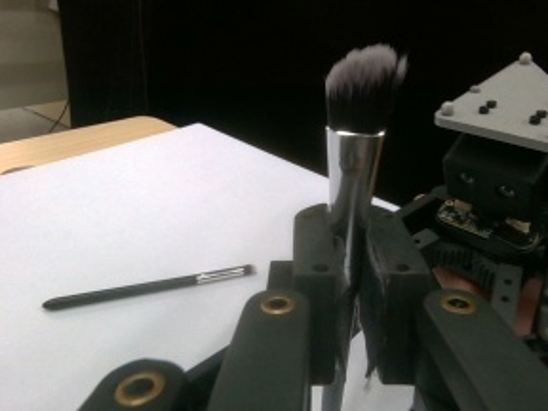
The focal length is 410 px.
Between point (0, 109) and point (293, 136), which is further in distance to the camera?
point (0, 109)

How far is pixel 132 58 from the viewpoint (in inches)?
54.29

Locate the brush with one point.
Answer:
[358, 147]

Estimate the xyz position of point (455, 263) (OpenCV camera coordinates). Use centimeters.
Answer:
(9.2, 2.9, 20.2)

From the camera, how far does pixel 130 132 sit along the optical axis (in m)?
0.607

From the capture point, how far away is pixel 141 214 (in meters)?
0.398

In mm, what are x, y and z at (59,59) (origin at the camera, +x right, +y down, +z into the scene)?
(-824, -564, 1668)

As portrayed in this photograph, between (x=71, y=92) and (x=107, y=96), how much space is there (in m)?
0.116

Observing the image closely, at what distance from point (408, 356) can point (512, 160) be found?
137mm

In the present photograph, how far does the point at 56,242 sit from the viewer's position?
13.36 inches

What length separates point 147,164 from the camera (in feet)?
1.593

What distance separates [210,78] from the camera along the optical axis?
124.6 centimetres

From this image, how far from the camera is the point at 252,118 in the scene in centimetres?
119.3

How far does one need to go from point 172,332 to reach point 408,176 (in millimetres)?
791

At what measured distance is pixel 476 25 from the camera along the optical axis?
0.778 m

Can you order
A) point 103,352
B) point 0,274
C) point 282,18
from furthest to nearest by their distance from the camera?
1. point 282,18
2. point 0,274
3. point 103,352

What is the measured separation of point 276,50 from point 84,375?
0.974m

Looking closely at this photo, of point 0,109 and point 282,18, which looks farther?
point 0,109
